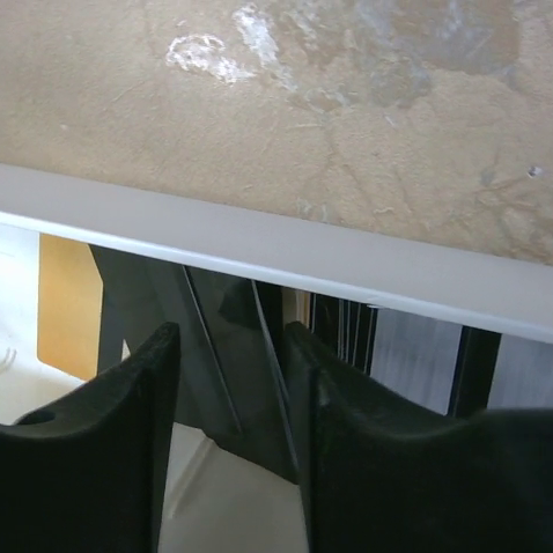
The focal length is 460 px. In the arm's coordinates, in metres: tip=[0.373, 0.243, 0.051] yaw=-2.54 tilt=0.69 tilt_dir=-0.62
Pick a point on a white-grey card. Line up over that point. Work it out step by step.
White-grey card: pixel (417, 347)
Going straight down, the gripper lands at: (248, 310)
Error right in the picture ≈ 0.062 m
Error up in the picture ≈ -0.014 m
Picture right, in the arm's axes = (cos(yaw), sin(yaw)) = (cos(-2.54), sin(-2.54)) = (-0.824, -0.566)
Picture up, in the arm's axes = (-sin(yaw), cos(yaw)) = (0.566, -0.824)
Move = error right × picture right + error up × picture up = 0.062 × (-0.824, -0.566) + (-0.014) × (0.566, -0.824) = (-0.059, -0.024) m
Target = tip + move = (0.373, 0.243) + (-0.059, -0.024) = (0.314, 0.219) m
Distance to move = √((-0.059)² + (-0.024)²) = 0.064 m
Already lined up (within 0.02 m)? 0.064 ≥ 0.02, so no
